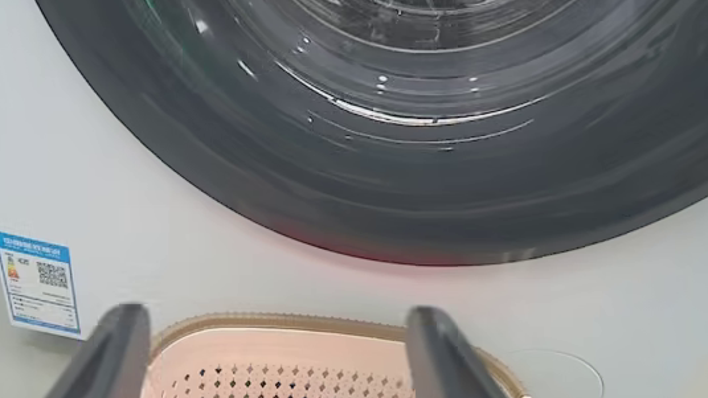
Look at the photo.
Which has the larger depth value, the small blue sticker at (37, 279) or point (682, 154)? small blue sticker at (37, 279)
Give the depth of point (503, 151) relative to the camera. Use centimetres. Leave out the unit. 40.2
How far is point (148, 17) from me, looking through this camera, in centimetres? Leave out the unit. 39.4
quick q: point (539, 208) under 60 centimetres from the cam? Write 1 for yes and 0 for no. 1
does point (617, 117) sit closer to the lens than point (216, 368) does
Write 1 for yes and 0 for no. 1
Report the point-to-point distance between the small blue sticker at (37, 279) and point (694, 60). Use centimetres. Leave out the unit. 48.9
